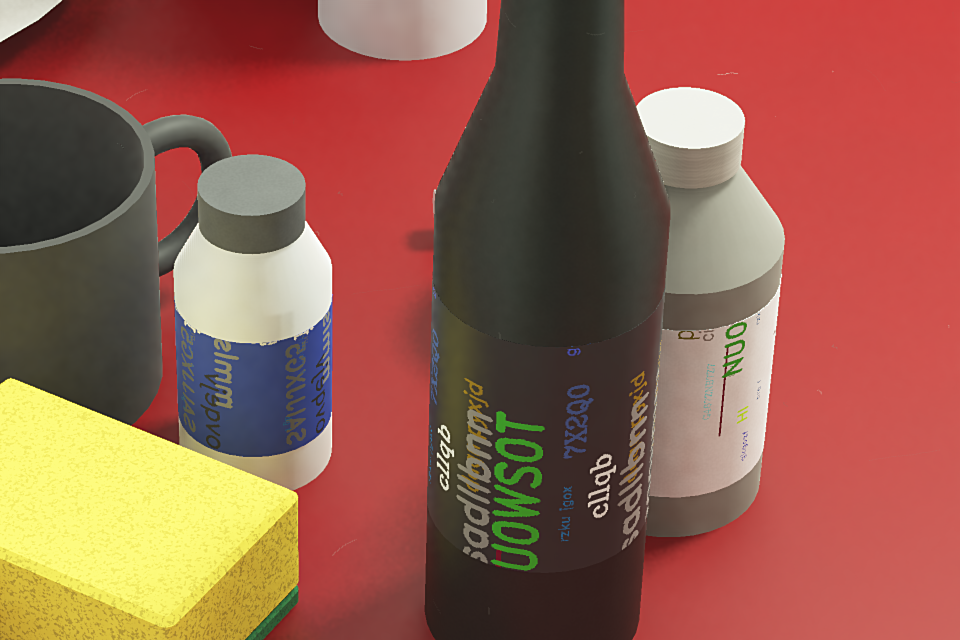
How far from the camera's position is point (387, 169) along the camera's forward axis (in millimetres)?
1083

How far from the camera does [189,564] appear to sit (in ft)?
2.83

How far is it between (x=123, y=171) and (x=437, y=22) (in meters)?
0.19

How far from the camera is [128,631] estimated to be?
2.798ft

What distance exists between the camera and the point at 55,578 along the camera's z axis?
0.86m

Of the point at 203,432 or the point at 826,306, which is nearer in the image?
the point at 203,432

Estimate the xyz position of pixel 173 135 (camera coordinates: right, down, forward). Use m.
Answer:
(-0.092, -0.055, 0.979)

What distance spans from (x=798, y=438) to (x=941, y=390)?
52mm

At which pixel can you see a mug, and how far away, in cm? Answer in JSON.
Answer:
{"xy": [99, 271], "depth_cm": 92.8}

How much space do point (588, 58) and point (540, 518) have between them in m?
0.13

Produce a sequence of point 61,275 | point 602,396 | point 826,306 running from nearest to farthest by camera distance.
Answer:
point 602,396
point 61,275
point 826,306

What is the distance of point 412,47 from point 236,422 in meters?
0.24

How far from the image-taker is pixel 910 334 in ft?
3.34

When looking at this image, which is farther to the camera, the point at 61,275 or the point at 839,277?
the point at 839,277

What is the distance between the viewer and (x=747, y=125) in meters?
1.11

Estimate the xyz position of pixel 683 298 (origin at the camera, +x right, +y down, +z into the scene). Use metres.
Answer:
(0.055, -0.006, 0.886)

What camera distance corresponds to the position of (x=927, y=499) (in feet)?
3.13

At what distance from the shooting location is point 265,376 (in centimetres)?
92.1
